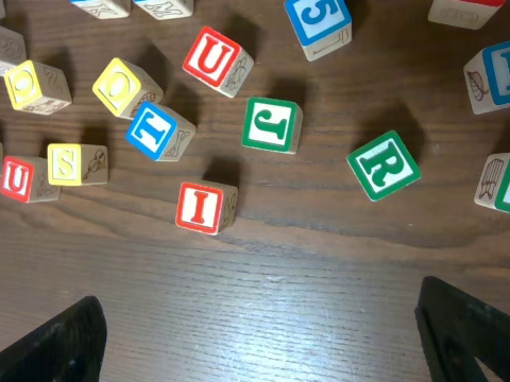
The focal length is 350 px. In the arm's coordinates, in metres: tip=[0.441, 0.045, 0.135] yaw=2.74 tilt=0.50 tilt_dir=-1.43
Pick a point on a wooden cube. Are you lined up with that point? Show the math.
Wooden cube: pixel (206, 203)
Where the gripper would land: (307, 240)
Gap right in the image ≈ -0.060 m
Gap up in the image ≈ 0.024 m
Image right, in the arm's axes = (cos(yaw), sin(yaw)) = (cos(2.74), sin(2.74)) = (-0.920, 0.391)
Image up, in the arm's axes = (-sin(yaw), cos(yaw)) = (-0.391, -0.920)
Move = gap right × image right + gap up × image up = -0.060 × (-0.920, 0.391) + 0.024 × (-0.391, -0.920) = (0.046, -0.046) m
Goal = tip + move = (0.441, 0.045) + (0.046, -0.046) = (0.487, -0.001) m
Distance to move = √(0.046² + (-0.046)²) = 0.065 m
Lined up (within 0.02 m)? 0.065 ≥ 0.02, so no
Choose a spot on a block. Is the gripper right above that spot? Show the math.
Block: pixel (218, 63)
Where the gripper would land: (307, 240)
Gap right in the image ≈ -0.051 m
Gap up in the image ≈ 0.111 m
Image right, in the arm's axes = (cos(yaw), sin(yaw)) = (cos(2.74), sin(2.74)) = (-0.920, 0.391)
Image up, in the arm's axes = (-sin(yaw), cos(yaw)) = (-0.391, -0.920)
Move = gap right × image right + gap up × image up = -0.051 × (-0.920, 0.391) + 0.111 × (-0.391, -0.920) = (0.004, -0.122) m
Goal = tip + move = (0.441, 0.045) + (0.004, -0.122) = (0.445, -0.077) m
Distance to move = √(0.004² + (-0.122)²) = 0.122 m
Lined up (within 0.02 m)? 0.122 ≥ 0.02, so no
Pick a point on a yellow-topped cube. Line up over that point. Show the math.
Yellow-topped cube: pixel (126, 88)
Where the gripper would land: (307, 240)
Gap right in the image ≈ -0.117 m
Gap up in the image ≈ 0.101 m
Image right, in the arm's axes = (cos(yaw), sin(yaw)) = (cos(2.74), sin(2.74)) = (-0.920, 0.391)
Image up, in the arm's axes = (-sin(yaw), cos(yaw)) = (-0.391, -0.920)
Move = gap right × image right + gap up × image up = -0.117 × (-0.920, 0.391) + 0.101 × (-0.391, -0.920) = (0.068, -0.139) m
Goal = tip + move = (0.441, 0.045) + (0.068, -0.139) = (0.509, -0.094) m
Distance to move = √(0.068² + (-0.139)²) = 0.155 m
Lined up to begin with (within 0.02 m)? 0.155 ≥ 0.02, so no
